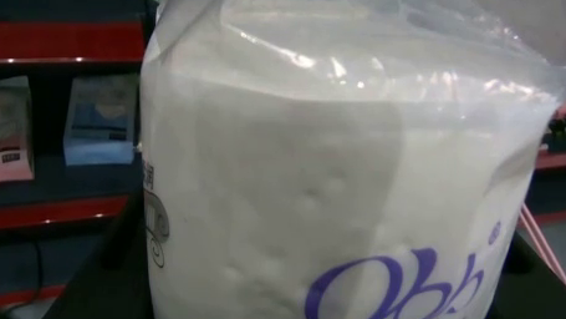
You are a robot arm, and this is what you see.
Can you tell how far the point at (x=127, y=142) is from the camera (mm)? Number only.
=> 735
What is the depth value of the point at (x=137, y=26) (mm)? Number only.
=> 405
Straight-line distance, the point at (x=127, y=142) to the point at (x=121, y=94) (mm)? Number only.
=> 109
